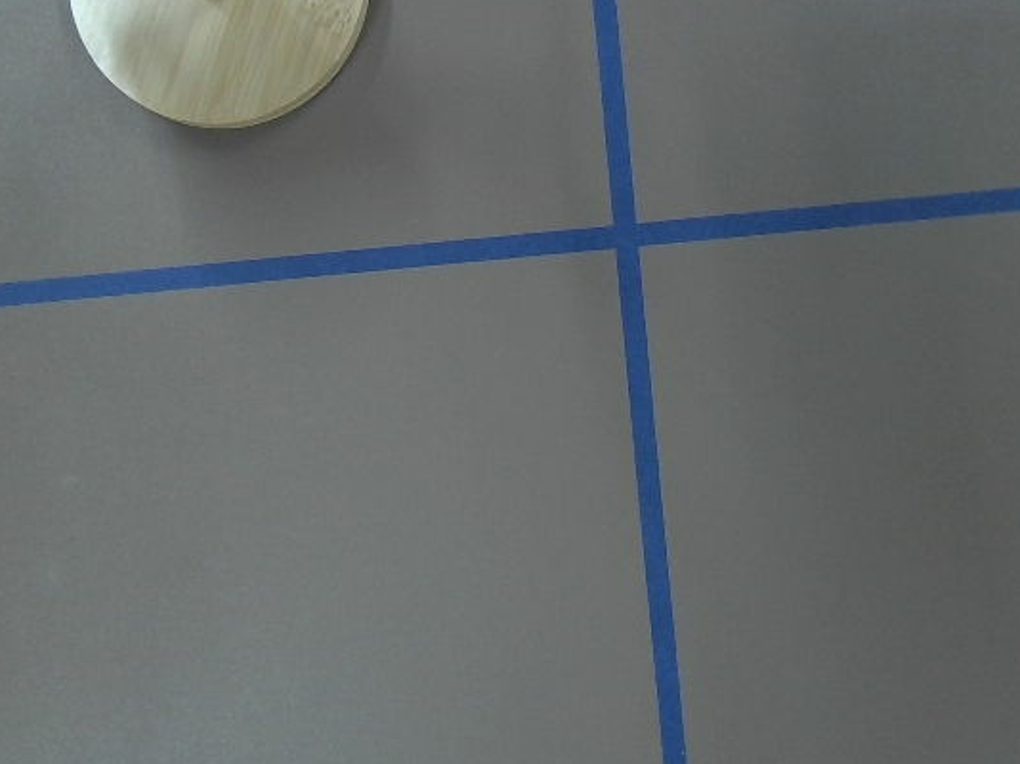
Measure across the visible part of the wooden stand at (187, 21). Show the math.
Real span ≈ 12.1 cm
Edges: (77, 21), (361, 21)
Span in the image = 361 - 77 = 284 px
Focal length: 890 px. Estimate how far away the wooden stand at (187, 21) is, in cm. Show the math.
Distance = focal length * real span / span in the image = 890 * 12.1 / 284 = 37.9 cm
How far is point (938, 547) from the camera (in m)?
0.383
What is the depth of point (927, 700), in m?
0.383
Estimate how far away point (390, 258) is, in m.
0.386
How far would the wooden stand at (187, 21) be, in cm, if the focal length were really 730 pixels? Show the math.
Distance = focal length * real span / span in the image = 730 * 12.1 / 284 = 31.1 cm
